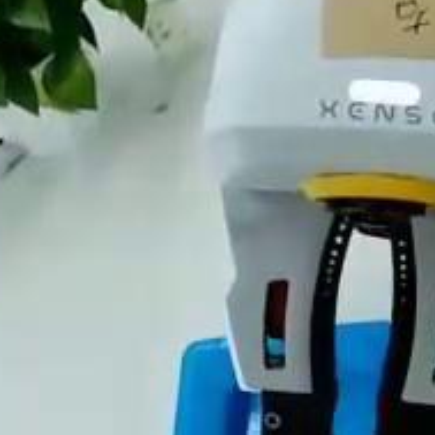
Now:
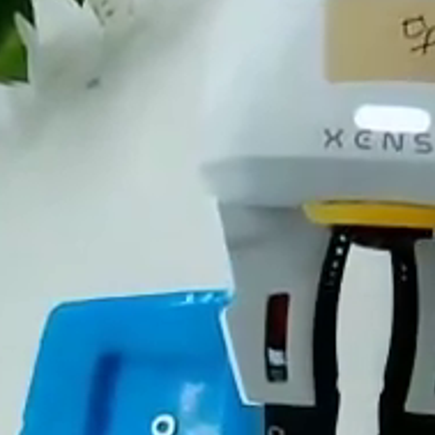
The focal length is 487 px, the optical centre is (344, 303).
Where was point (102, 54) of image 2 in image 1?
[162, 77]
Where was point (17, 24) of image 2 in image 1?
[82, 49]
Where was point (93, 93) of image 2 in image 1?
[160, 118]
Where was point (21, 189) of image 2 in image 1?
[100, 219]
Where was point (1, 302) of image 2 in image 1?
[97, 335]
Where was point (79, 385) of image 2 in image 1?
[210, 417]
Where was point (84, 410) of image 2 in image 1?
out of view
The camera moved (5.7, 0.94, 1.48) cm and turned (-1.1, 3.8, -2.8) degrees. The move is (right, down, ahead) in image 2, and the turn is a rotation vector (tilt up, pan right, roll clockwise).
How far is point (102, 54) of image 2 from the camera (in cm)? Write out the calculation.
Match in image 1: (162, 77)
Lens distortion: too large to triangulate
Depth by eye ≈ 53.6 cm
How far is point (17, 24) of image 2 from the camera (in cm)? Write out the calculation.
Match in image 1: (82, 49)
Lens distortion: too large to triangulate
Depth by eye ≈ 35.6 cm
